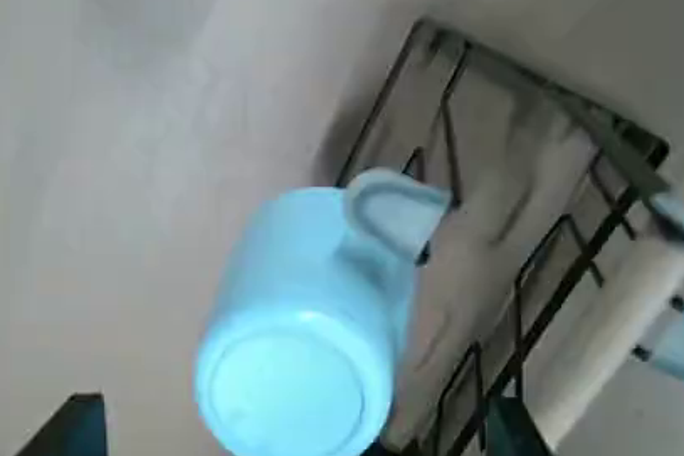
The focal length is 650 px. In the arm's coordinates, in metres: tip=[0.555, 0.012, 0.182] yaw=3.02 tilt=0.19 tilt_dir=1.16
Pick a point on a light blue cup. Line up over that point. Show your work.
Light blue cup: pixel (301, 350)
Spot straight below the gripper: (310, 360)
Error right in the picture ≈ -0.002 m
Error up in the picture ≈ 0.004 m
Picture right, in the arm's axes = (cos(yaw), sin(yaw)) = (cos(3.02), sin(3.02)) = (-0.993, 0.121)
Picture up, in the arm's axes = (-sin(yaw), cos(yaw)) = (-0.121, -0.993)
Move = error right × picture right + error up × picture up = -0.002 × (-0.993, 0.121) + 0.004 × (-0.121, -0.993) = (0.002, -0.004) m
New position = tip + move = (0.555, 0.012) + (0.002, -0.004) = (0.557, 0.008) m
Distance to move = √(0.002² + (-0.004)²) = 0.004 m
Lined up before the move (within 0.02 m)? 0.004 < 0.02, so yes
